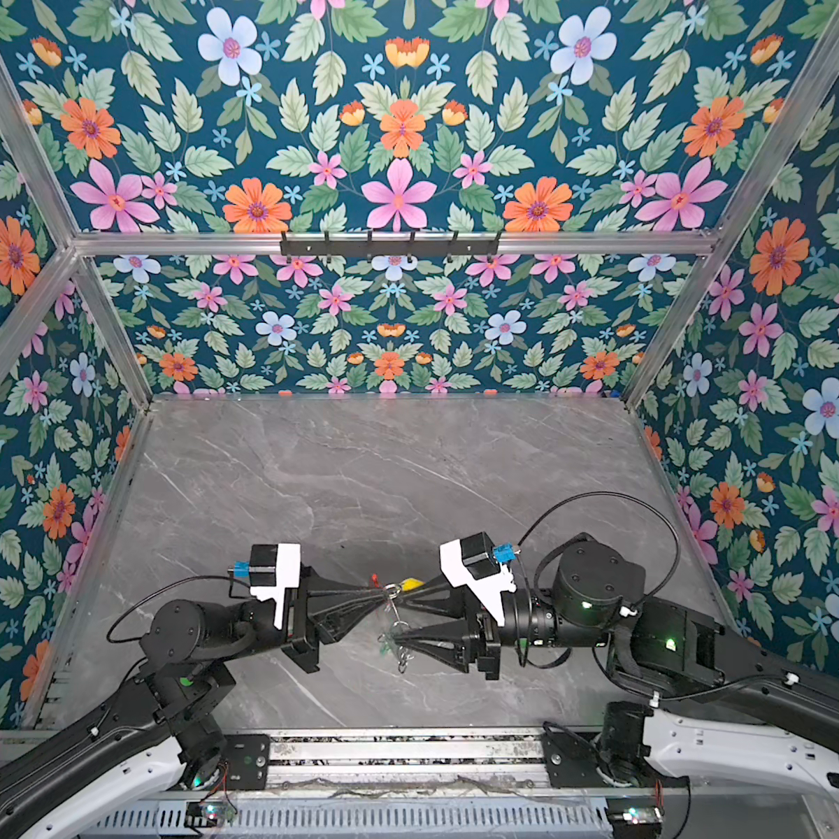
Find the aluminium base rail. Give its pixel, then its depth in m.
(343, 765), 0.769 m
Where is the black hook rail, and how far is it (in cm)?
(371, 247), 94.5 cm
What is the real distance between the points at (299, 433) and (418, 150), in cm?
60.6
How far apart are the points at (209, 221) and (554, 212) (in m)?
0.62
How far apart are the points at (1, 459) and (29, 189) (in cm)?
45.1
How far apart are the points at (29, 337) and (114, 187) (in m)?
0.30
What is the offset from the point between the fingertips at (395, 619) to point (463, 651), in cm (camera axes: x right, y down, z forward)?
6.5, 2.1, -3.0
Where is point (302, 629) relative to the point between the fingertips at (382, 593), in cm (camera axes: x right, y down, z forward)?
-7.9, 2.6, -2.9
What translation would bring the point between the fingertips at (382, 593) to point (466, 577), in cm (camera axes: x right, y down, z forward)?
7.4, -3.3, -6.1
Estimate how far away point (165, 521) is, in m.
1.02
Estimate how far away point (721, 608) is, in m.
0.96
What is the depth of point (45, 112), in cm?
79.4
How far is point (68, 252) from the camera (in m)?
0.93
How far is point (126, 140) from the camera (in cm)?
82.3
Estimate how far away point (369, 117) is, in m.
0.80
